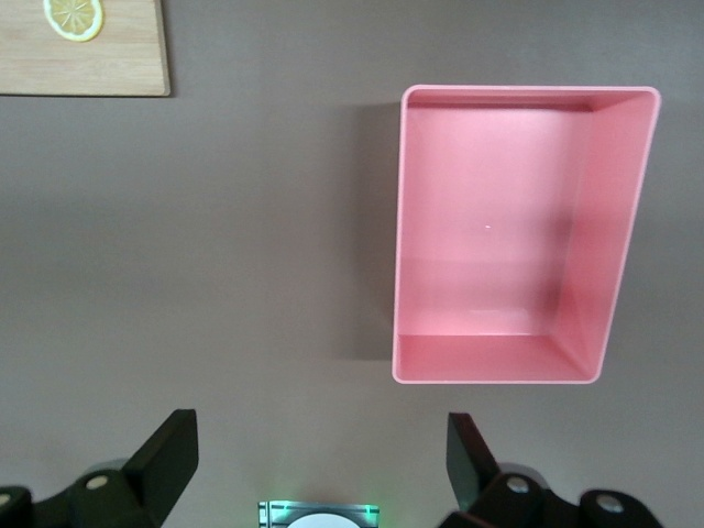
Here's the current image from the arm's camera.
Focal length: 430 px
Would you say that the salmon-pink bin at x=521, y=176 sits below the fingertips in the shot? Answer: no
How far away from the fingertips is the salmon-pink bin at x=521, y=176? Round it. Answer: about 17 inches
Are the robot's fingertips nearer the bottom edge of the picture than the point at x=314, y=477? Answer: no
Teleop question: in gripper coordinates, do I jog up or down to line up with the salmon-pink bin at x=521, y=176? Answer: up
